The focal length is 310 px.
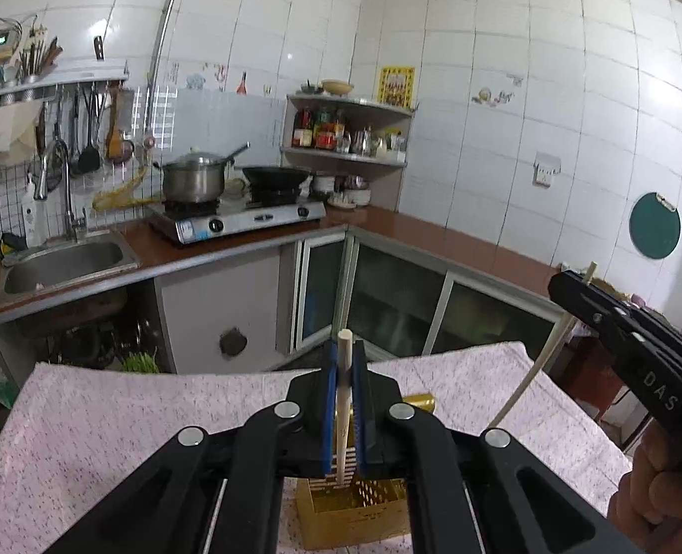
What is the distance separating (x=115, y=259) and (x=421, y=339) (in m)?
1.30

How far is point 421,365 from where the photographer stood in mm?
572

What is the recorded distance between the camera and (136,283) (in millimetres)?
871

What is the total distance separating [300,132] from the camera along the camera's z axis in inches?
64.70

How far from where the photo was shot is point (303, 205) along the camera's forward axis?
1.31 metres

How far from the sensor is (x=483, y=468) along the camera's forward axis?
0.06 metres

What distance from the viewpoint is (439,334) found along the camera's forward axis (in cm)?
130.7

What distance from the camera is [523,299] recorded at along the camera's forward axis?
1.01 meters

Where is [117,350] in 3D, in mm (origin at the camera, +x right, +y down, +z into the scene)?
(-1012, 331, 1100)

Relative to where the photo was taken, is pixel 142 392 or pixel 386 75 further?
pixel 386 75

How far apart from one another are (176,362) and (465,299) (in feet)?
3.79

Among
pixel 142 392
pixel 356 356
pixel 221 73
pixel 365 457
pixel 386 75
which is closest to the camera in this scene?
pixel 365 457

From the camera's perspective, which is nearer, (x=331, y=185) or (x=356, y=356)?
(x=356, y=356)

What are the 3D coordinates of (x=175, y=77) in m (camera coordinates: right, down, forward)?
(-0.741, -0.894, 1.021)

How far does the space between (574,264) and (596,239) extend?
0.625 ft

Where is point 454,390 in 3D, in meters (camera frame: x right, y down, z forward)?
(0.207, 0.209, 0.513)

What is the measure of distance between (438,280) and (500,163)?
801 millimetres

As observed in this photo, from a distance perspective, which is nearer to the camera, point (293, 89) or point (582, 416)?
point (582, 416)

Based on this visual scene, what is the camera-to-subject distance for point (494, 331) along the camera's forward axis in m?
1.17

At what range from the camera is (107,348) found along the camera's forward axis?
1.08 meters

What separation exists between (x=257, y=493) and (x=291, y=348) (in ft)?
4.79

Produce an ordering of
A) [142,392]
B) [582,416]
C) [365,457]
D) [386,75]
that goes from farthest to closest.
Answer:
[386,75] > [582,416] > [142,392] > [365,457]

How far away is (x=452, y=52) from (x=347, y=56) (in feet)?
2.46
